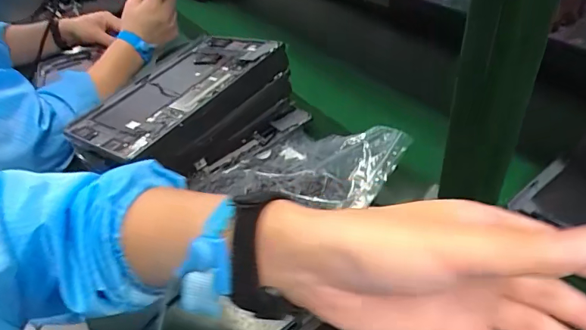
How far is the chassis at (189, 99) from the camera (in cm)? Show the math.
Opposite edges: (108, 158), (275, 41)
Physical span ≈ 25.9 cm
Span in the image = √((275 - 108)² + (158 - 41)²) = 204 px
Focal length ≈ 430 px
Depth = focal length × physical span / span in the image = 430 × 25.9 / 204 = 54.6 cm
